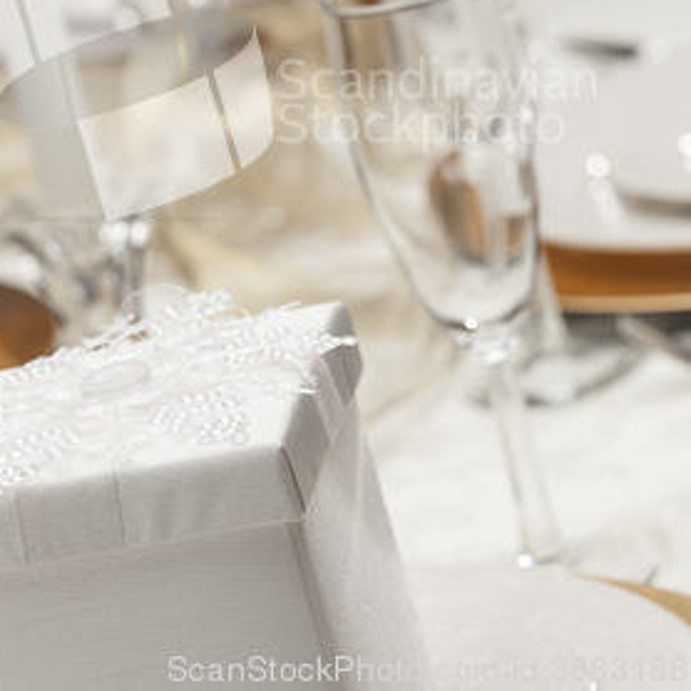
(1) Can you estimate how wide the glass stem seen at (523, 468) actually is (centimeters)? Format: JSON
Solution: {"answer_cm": 0.9}
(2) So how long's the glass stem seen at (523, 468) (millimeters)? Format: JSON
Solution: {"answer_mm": 65}
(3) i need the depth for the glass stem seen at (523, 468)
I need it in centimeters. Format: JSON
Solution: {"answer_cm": 64.5}
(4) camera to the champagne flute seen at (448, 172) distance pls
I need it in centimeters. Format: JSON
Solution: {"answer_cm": 64.5}
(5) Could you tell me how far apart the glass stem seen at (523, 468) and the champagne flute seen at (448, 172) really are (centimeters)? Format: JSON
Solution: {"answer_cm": 9.6}
